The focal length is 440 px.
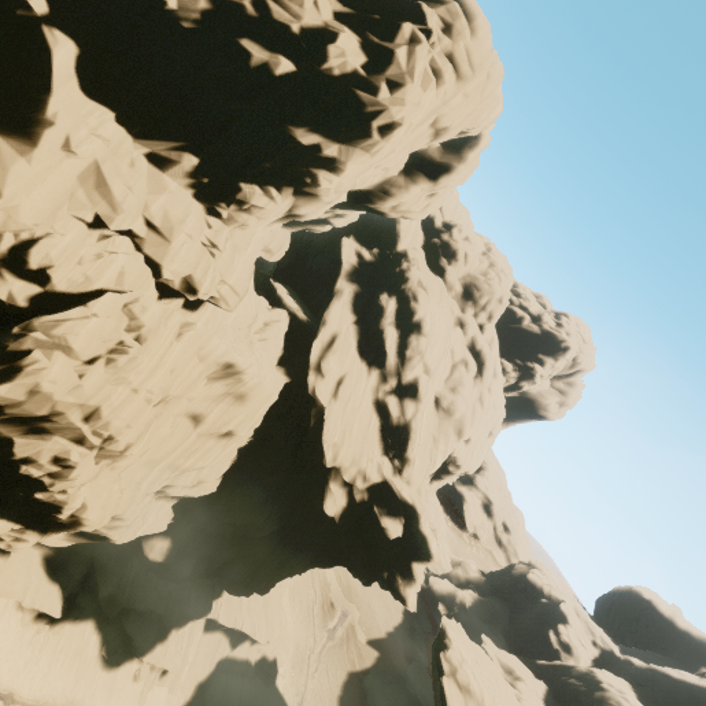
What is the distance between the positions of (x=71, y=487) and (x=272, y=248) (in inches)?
894

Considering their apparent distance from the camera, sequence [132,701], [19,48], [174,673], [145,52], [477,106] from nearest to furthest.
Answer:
[19,48], [145,52], [477,106], [132,701], [174,673]

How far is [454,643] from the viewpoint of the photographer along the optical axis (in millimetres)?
40090

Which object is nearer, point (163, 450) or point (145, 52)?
point (145, 52)

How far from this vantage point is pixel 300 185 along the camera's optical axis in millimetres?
20483

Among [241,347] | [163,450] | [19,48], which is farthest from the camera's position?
[241,347]

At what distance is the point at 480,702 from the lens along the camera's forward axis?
36937 mm

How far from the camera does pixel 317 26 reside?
1748cm

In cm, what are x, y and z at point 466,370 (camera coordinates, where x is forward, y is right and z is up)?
(4353, 1131, -168)

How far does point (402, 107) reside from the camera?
18901mm

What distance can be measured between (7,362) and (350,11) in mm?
19142

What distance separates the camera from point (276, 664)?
144 ft

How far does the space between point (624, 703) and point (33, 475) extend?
65.2m

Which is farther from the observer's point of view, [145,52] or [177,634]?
[177,634]

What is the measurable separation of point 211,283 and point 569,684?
6420 cm

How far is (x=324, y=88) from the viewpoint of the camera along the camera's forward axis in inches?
714

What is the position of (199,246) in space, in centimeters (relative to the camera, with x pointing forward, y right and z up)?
(1949, -684, 481)

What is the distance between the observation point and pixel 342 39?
1753cm

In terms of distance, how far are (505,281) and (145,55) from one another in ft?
143

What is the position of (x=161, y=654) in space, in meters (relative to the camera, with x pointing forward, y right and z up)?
(31.90, -13.68, -21.46)

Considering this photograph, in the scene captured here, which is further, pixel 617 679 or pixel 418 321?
pixel 617 679

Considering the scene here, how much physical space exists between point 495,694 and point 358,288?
3745 cm

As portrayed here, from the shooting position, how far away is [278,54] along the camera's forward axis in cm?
1709
